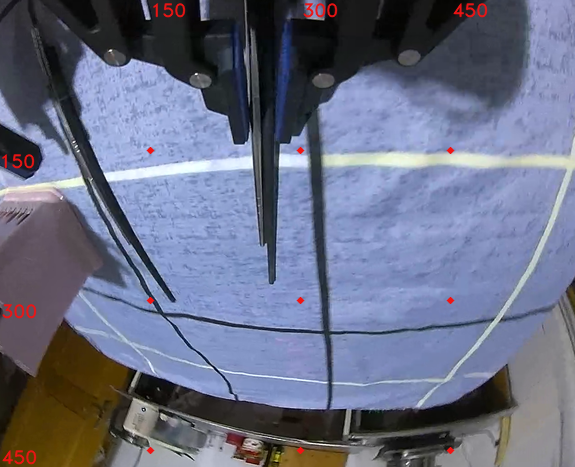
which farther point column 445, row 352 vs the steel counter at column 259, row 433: steel counter at column 259, row 433
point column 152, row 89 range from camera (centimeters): 11.6
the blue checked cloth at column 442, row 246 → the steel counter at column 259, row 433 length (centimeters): 110.8
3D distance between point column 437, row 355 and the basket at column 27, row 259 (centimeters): 39.1
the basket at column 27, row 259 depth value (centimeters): 14.8
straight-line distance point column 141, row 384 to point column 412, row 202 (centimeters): 152.3
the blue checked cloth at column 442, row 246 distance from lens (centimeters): 15.3
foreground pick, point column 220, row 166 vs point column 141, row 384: point column 220, row 166
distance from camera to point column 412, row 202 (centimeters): 13.8
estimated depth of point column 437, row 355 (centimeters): 24.9
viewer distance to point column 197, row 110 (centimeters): 12.3
